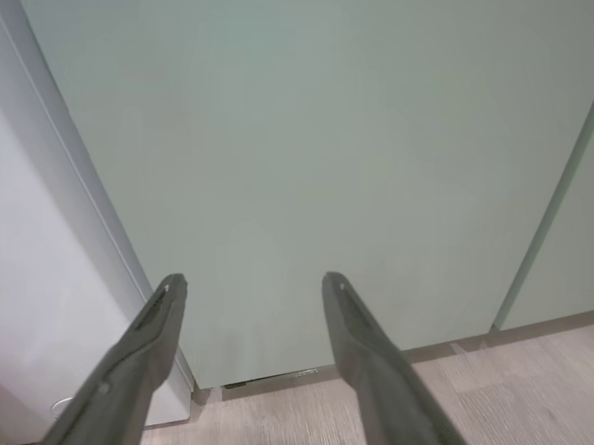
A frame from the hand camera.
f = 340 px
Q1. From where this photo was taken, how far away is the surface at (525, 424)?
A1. 49.2 centimeters

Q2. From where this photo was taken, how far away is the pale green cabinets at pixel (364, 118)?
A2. 28.6 centimeters

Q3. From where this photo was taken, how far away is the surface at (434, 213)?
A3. 36.1 centimeters

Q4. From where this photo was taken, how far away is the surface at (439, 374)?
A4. 56.2 centimeters

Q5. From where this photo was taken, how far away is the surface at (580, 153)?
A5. 36.2 centimeters

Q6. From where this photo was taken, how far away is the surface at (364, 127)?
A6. 29.0 centimeters

